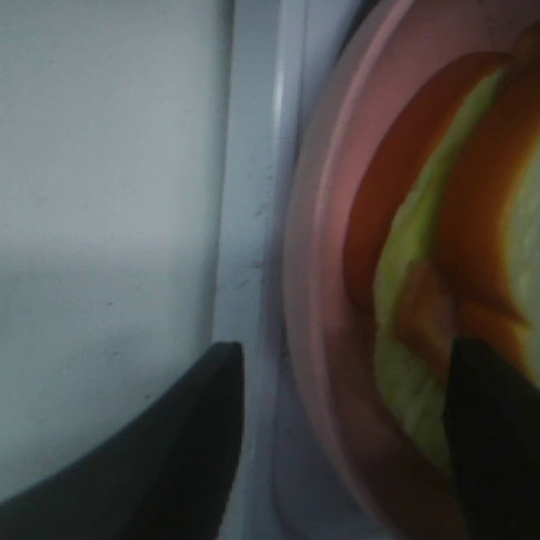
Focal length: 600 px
Distance from the fingertips to the pink plate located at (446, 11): 13.6 cm.
